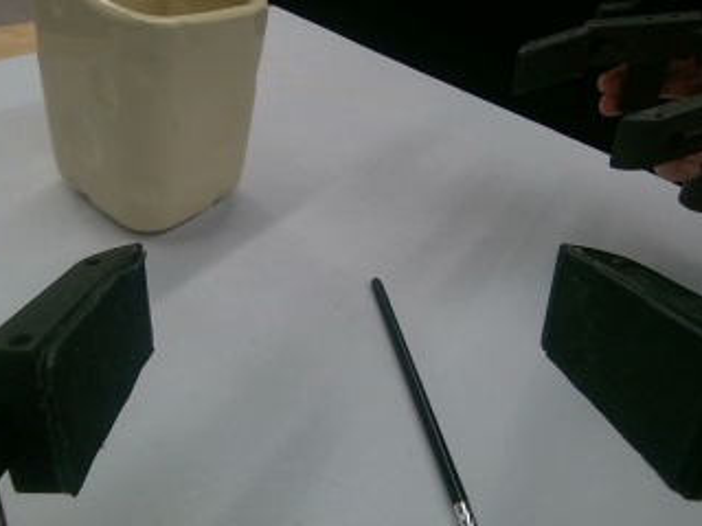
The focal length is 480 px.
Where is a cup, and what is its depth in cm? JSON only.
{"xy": [150, 104], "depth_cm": 19.2}
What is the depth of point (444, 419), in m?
0.20
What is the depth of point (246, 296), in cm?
23.2
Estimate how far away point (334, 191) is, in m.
0.31
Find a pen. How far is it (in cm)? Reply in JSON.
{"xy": [417, 397], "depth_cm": 20.7}
